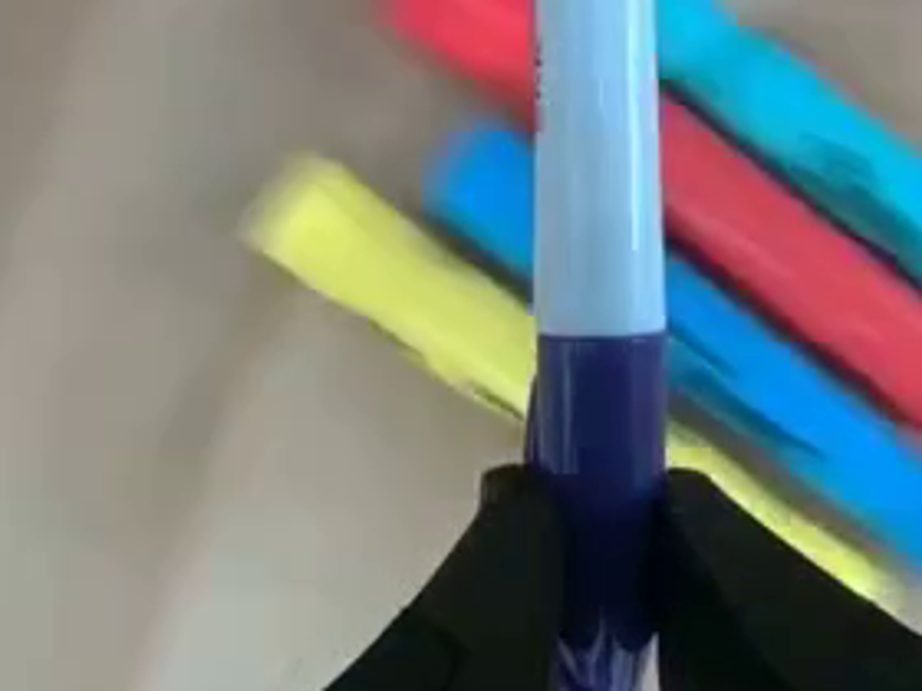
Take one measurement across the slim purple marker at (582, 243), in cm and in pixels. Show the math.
Real size ~ 1.2 cm
Endpoints: (535, 243), (663, 243)
Apparent size = 663 - 535 = 128 px
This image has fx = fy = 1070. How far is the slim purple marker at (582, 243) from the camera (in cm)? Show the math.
Distance = focal length * real size / apparent size = 1070 * 1.2 / 128 = 10.0 cm
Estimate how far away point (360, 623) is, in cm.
18.1
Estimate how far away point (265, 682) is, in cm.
18.0
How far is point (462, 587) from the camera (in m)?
0.079
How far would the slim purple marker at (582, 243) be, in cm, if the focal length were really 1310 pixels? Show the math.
Distance = focal length * real size / apparent size = 1310 * 1.2 / 128 = 12.3 cm
